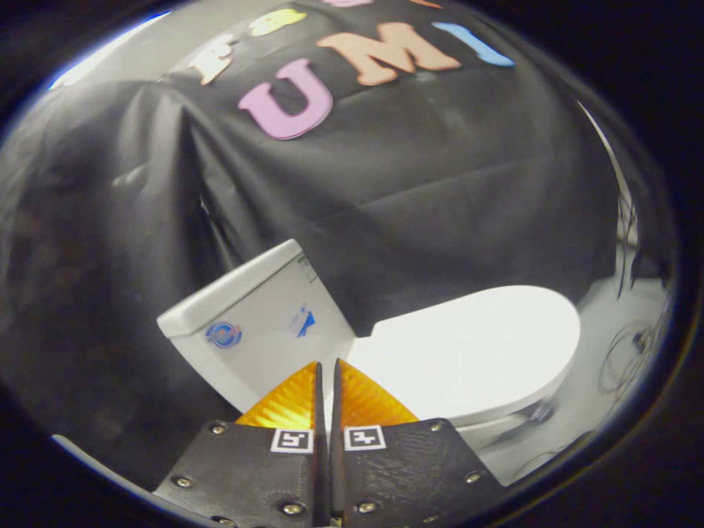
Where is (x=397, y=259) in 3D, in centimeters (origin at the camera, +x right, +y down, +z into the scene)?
(13.2, -1.7, 69.5)

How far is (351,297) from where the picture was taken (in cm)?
79.7

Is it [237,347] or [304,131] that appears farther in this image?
[304,131]

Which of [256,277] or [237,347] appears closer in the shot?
[237,347]

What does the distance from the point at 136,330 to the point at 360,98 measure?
918 millimetres

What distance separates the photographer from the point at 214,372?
240 millimetres

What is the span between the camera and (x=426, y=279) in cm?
69.6

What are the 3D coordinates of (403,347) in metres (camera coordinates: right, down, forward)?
(0.095, 0.170, 0.399)

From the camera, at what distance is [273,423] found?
72 millimetres

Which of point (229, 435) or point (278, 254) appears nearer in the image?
point (229, 435)

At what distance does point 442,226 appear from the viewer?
2.022 ft

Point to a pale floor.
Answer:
(608, 352)

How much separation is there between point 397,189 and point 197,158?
665mm

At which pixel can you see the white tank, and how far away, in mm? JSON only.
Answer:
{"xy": [264, 323], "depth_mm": 309}

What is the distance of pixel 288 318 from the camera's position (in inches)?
14.08

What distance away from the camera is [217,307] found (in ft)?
0.824

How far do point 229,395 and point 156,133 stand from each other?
2.960ft

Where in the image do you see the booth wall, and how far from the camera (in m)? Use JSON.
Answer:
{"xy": [366, 191], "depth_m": 0.634}

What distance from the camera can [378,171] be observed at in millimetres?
601

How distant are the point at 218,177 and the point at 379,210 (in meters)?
0.520
